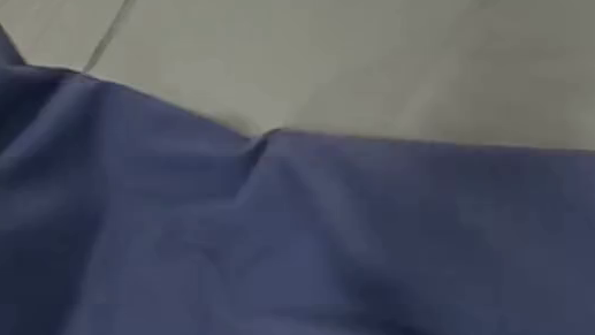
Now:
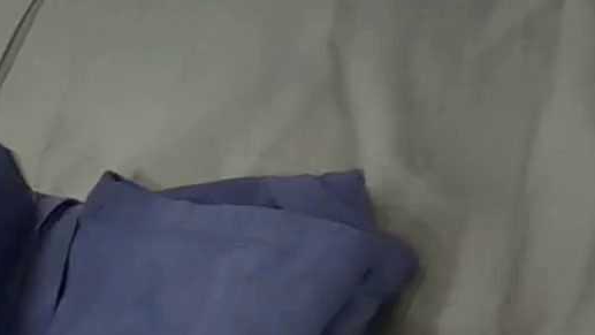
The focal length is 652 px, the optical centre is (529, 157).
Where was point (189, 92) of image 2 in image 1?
[505, 9]
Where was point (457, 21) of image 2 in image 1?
out of view
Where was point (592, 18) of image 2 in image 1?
out of view
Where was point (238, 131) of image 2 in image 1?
[592, 81]
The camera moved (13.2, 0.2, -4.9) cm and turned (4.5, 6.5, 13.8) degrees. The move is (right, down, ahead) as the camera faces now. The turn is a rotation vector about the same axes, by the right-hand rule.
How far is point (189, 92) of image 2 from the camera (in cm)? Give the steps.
In image 1: (505, 9)
Lens distortion: too large to triangulate
Depth by eye ≈ 32.5 cm
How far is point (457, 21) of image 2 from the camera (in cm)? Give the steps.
In image 1: out of view, so can't triangulate
Depth by eye ≈ 29.2 cm
